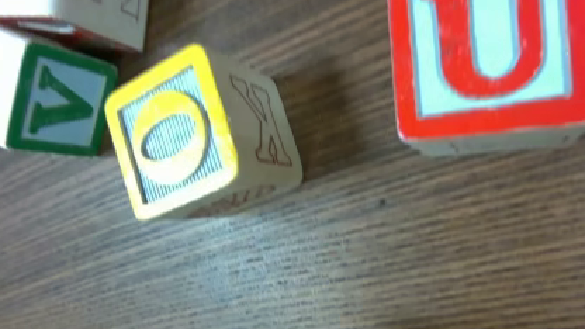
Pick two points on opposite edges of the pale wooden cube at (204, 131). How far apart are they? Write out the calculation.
True size ≈ 4.0 cm
Edge pixels: (120, 160), (282, 106)
Size in the image = √((282 - 120)² + (160 - 106)²) = 171 px
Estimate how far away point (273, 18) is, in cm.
11.9
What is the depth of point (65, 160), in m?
0.152
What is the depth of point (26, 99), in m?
0.119
